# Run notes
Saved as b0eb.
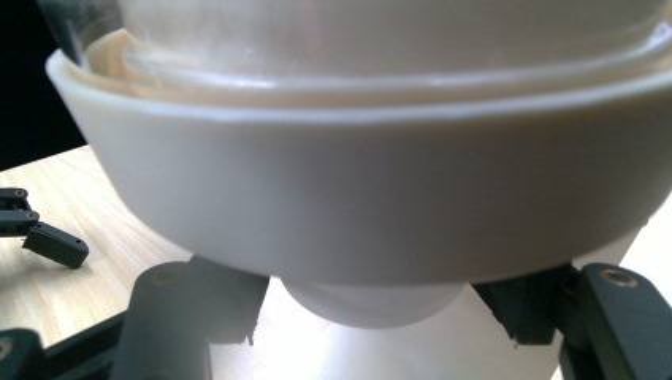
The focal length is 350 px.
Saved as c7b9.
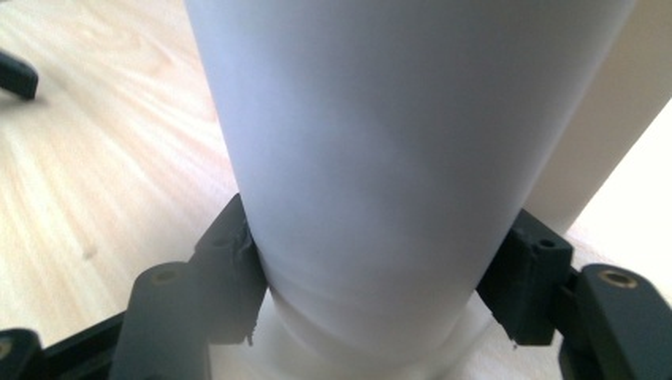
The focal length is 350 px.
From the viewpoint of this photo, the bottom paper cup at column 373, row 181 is 4.7 centimeters away.
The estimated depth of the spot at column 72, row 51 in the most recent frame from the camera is 28.3 centimeters.
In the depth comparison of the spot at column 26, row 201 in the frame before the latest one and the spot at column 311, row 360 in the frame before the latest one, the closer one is the spot at column 311, row 360 in the frame before the latest one.
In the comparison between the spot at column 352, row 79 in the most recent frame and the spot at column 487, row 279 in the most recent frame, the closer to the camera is the spot at column 352, row 79 in the most recent frame.
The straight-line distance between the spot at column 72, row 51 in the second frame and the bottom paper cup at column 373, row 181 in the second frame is 34.4 centimeters.
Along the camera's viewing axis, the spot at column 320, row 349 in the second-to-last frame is 19.7 centimeters out.
